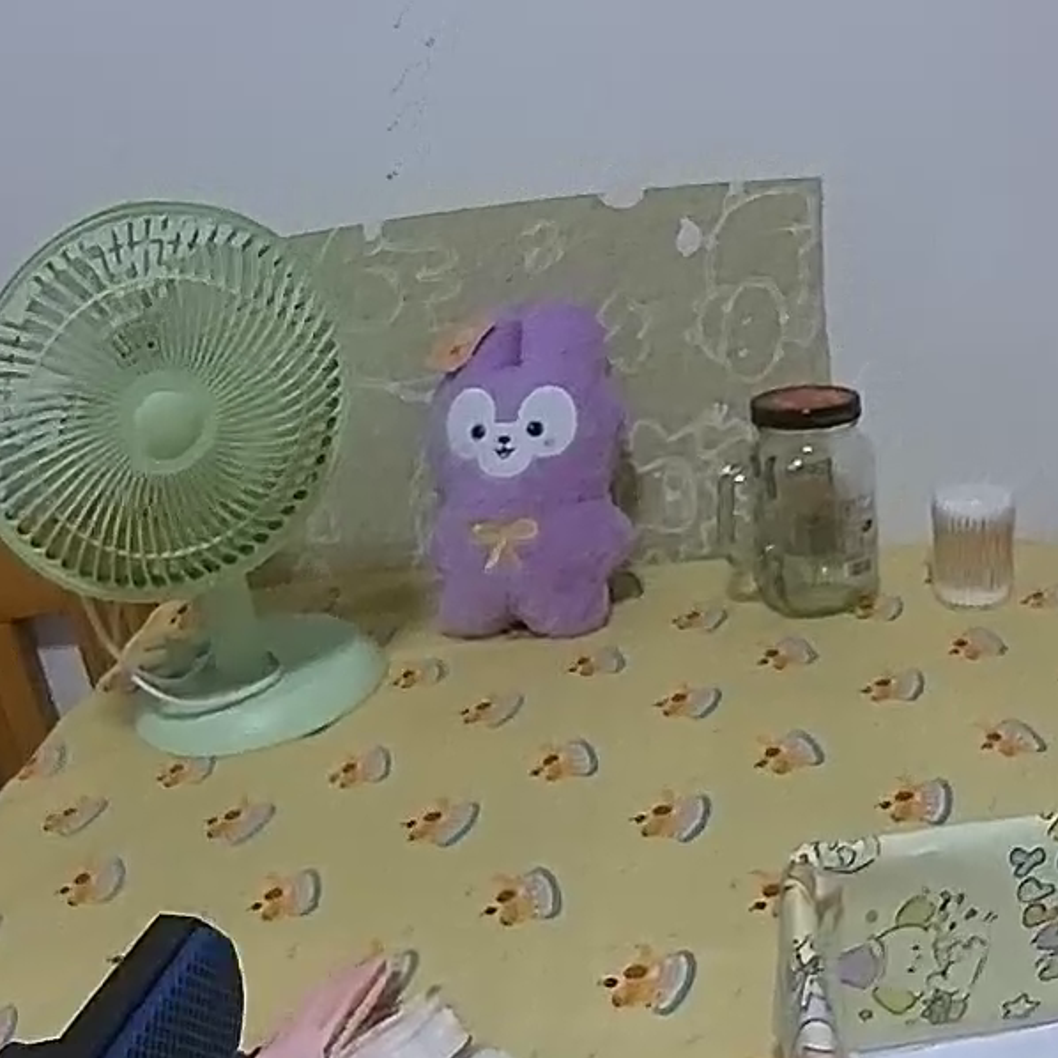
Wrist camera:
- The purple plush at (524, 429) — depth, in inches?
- 27.8 in.
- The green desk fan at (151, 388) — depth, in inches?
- 19.3 in.
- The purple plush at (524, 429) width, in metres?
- Looks like 0.122 m.
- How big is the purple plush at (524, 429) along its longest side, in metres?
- It's 0.226 m long.
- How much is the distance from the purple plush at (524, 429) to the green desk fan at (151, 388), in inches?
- 10.6 in or so.
